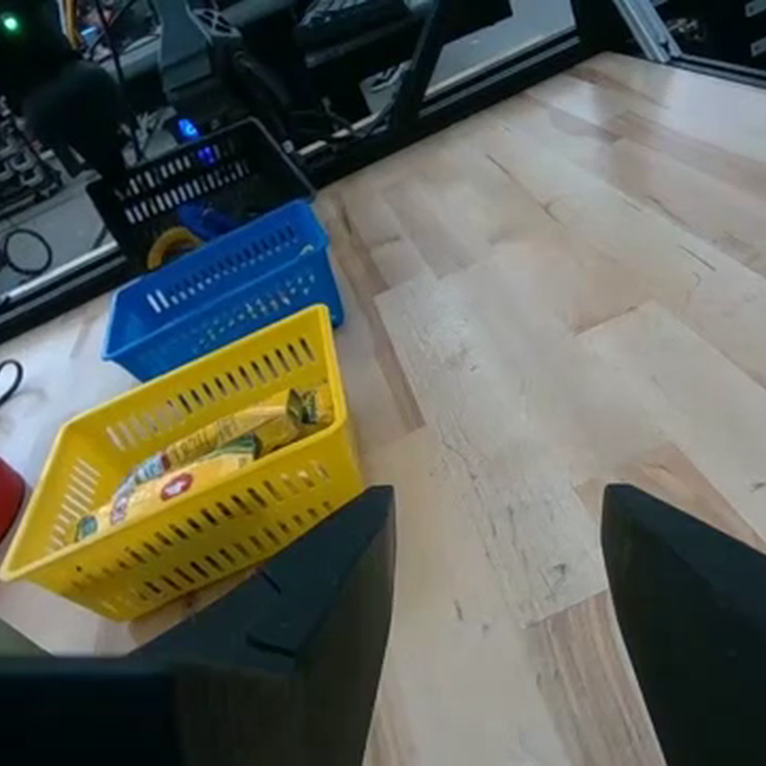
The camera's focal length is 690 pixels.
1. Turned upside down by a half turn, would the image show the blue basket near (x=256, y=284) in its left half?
no
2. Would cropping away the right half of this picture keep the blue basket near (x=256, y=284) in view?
yes
